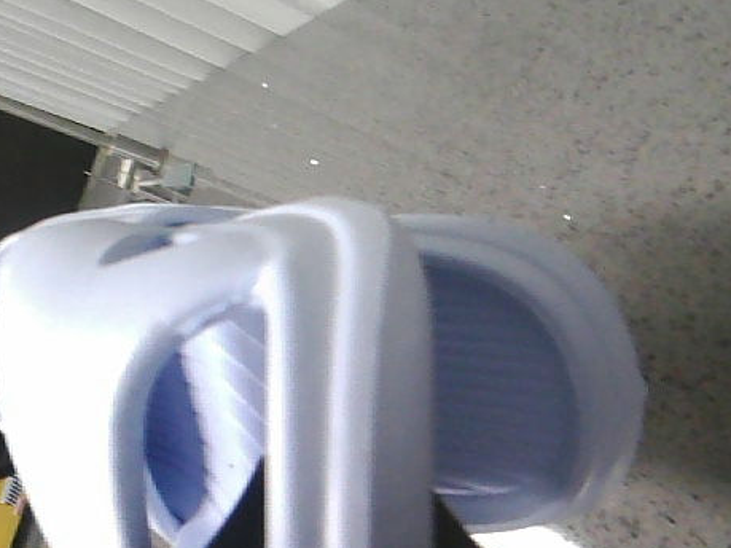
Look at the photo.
Operator: Point to a slipper. If it isn't there, say 'n/a'.
Robot: (341, 348)
Operator: For the log: distance between pixel (82, 7) and pixel (727, 128)?
Robot: ~94.9 centimetres
